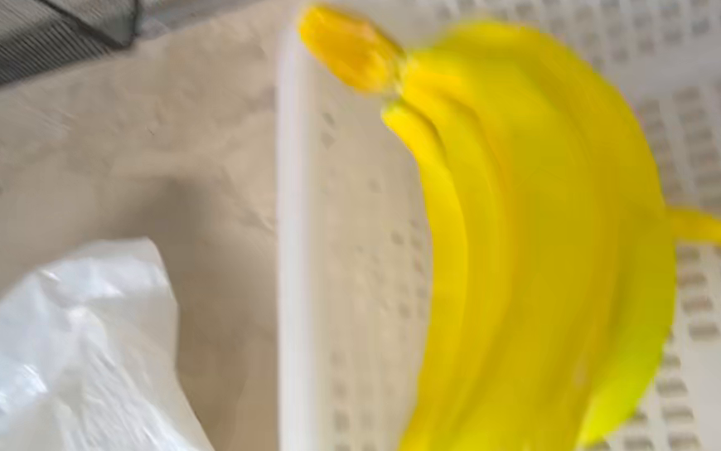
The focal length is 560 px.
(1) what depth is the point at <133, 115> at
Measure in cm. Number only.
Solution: 47.0
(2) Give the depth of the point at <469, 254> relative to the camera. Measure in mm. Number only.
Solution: 204
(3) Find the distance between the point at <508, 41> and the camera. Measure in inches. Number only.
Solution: 8.6
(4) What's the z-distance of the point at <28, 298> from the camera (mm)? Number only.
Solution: 288
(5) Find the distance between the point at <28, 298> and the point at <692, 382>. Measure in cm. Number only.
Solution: 31.6
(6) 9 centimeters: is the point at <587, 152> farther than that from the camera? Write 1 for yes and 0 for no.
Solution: 1
